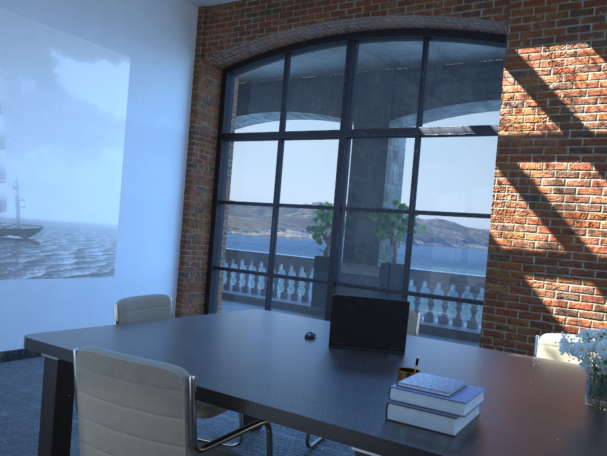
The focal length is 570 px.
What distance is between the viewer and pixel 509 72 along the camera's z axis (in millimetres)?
4968

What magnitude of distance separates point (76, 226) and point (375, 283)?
311 cm

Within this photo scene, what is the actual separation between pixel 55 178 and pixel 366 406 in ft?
15.0

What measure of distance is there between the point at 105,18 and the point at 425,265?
411 centimetres

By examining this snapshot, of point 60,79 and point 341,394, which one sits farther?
point 60,79

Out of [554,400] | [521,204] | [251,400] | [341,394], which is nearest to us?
[251,400]

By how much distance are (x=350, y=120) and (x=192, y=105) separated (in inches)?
78.1

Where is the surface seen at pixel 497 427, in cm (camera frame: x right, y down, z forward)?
(63, 65, 183)

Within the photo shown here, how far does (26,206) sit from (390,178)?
3.56 meters

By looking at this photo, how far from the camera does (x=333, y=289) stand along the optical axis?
20.6ft

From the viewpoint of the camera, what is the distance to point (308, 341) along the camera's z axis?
3061mm

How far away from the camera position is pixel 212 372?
2.25 meters

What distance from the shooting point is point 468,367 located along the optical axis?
8.91 feet

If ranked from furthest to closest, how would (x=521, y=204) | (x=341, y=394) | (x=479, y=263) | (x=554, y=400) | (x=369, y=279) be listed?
(x=369, y=279) > (x=479, y=263) > (x=521, y=204) > (x=554, y=400) > (x=341, y=394)

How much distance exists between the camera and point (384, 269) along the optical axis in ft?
19.8

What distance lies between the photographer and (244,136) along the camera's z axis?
279 inches

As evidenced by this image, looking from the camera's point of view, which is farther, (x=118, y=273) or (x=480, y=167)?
(x=118, y=273)

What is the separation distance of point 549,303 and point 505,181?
43.2 inches

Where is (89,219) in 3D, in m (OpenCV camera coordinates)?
(-2.19, -0.08, 5.91)

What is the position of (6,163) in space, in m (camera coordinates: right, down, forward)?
(-2.64, -0.57, 5.16)

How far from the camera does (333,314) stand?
9.53 ft

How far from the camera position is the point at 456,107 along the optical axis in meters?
5.70

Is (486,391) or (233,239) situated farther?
(233,239)
